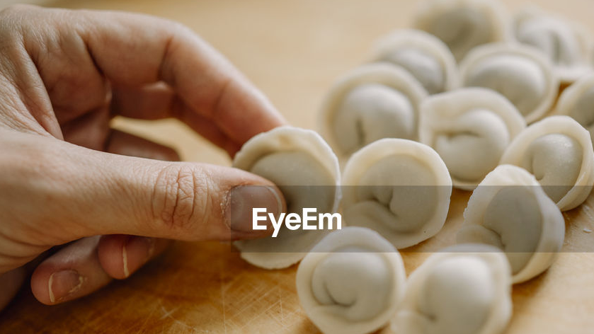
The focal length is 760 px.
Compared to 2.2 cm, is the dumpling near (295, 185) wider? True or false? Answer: true
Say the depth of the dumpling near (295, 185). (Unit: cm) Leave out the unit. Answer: 22.1
